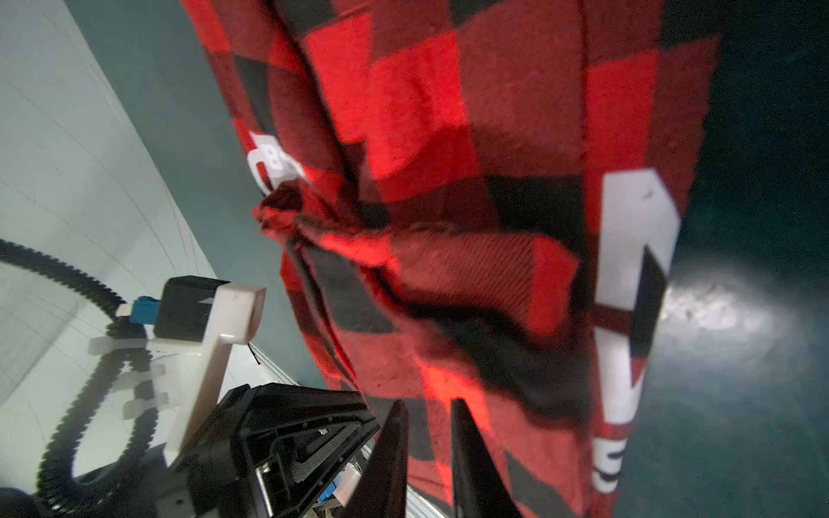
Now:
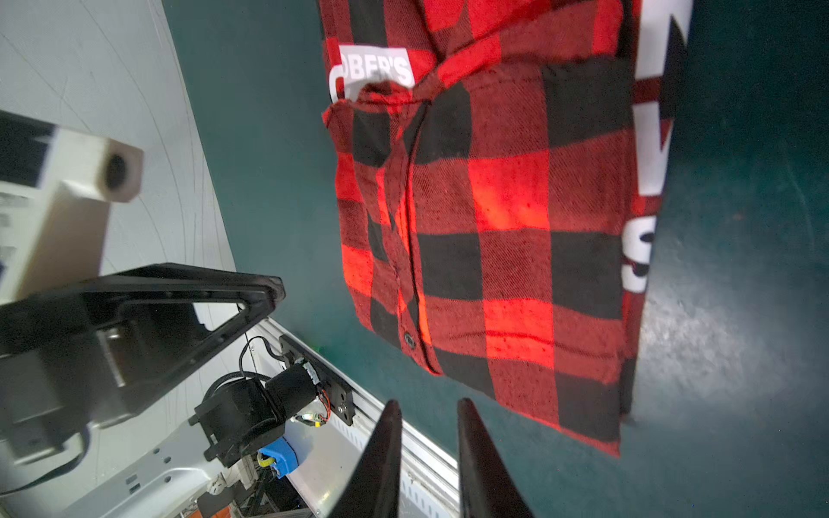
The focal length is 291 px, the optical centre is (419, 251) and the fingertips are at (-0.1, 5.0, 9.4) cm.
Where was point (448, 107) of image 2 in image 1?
[344, 276]
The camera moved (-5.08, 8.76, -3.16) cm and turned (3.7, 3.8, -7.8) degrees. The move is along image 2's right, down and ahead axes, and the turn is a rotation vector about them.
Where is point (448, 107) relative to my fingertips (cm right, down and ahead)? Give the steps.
Same point in image 1: (344, 276)
Lens distortion: small
Corrected for the turn = (344, 276) rotated by (-3.7, -3.8, 7.8) degrees = (318, 284)
Parallax in y = 284 - 107 = 177 px
Pixels from centre = 284 - 251 = 33 px
Depth = (focal length * move down - pixels from centre * move ahead) / parallax = (291 * 8.76 - 33 * (-3.16)) / 177 = (2549.16 - (-104.28)) / 177 = 2653.44 / 177 = 15.0 cm
Right of the camera ~ 1.5 cm
Down from the camera ~ -7.0 cm
Offset = (right, down, depth) - fingertips = (1.5, -7.0, 15.0) - (-0.1, 5.0, 9.4) = (1.6, -12.0, 5.6) cm
Would the fingertips close on that exact spot? no
